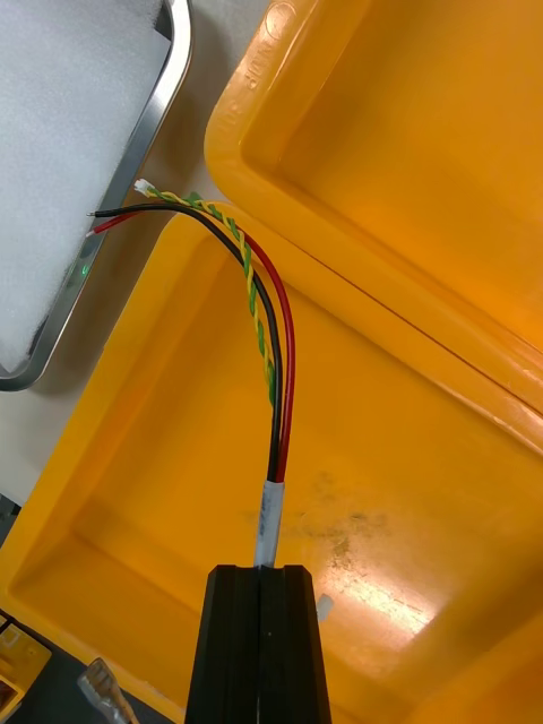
1. Please report the distance between the lens and the metal tray at (147, 147).
222mm or so.
2. distance from camera to point (303, 166)?
It's 237mm away.
3. Can you estimate how far point (76, 242) is from the metal tray at (147, 147)?
Approximately 80mm.
4. Can you tell if point (186, 1) is more than 90mm away from the camera? Write 1 for yes and 0 for no.
1
5. What depth would a depth sensor at the camera report for point (76, 242)?
Looks like 268mm.
6. Give me the range from the camera to point (132, 345).
Depth: 218mm.
7. Estimate, in the real 3D scene, the distance from point (132, 345) to point (169, 462).
They're about 121mm apart.
8. Need depth of point (123, 157) from the camera.
Somewhere near 227mm.
